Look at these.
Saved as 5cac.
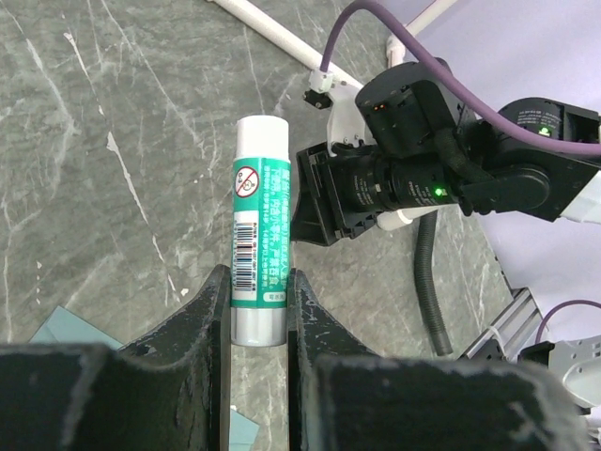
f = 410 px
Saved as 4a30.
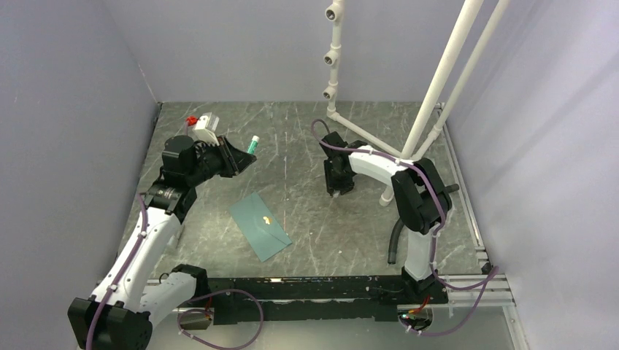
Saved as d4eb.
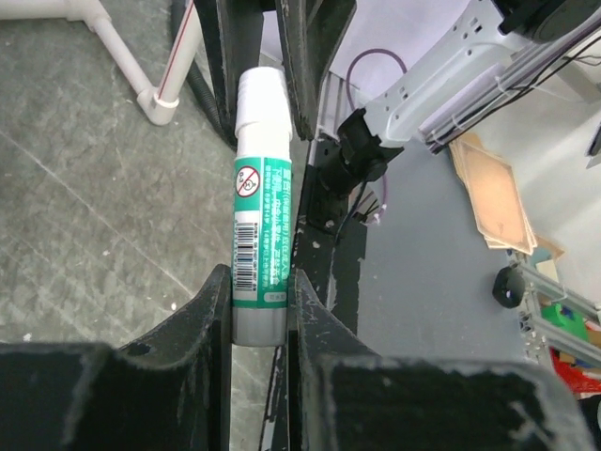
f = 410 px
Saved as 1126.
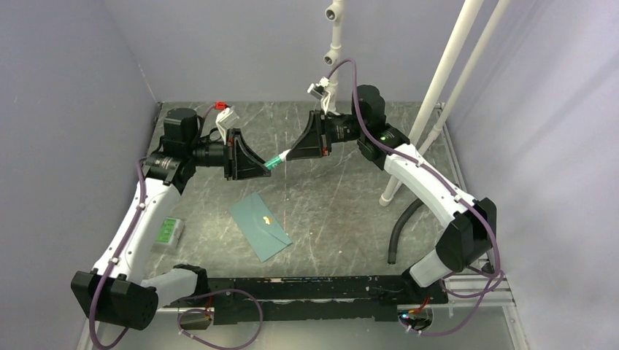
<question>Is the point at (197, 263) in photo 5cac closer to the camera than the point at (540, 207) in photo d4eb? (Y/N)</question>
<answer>Y</answer>
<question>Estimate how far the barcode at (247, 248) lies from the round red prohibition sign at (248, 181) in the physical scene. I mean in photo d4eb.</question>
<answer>approximately 21 millimeters</answer>
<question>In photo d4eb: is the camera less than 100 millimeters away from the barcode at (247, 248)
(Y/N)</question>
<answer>N</answer>
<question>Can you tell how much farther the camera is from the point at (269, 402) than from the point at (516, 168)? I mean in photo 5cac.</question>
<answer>approximately 130 millimeters</answer>
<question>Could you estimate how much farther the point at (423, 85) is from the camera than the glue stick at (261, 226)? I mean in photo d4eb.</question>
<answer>approximately 365 millimeters</answer>
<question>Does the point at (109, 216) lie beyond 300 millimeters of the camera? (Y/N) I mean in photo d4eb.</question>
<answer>Y</answer>
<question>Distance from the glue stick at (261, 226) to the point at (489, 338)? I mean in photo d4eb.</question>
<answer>approximately 719 millimeters</answer>
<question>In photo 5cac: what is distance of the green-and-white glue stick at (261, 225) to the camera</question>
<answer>approximately 127 millimeters</answer>
